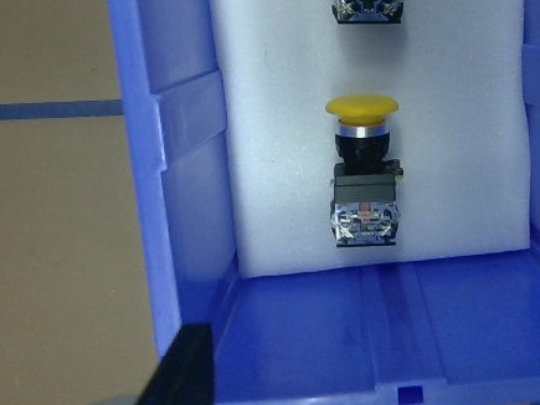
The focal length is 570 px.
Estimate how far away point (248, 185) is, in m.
0.331
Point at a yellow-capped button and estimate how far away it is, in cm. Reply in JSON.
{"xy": [358, 109], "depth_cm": 29.1}
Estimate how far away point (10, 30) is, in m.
0.323
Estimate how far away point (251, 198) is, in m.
0.331
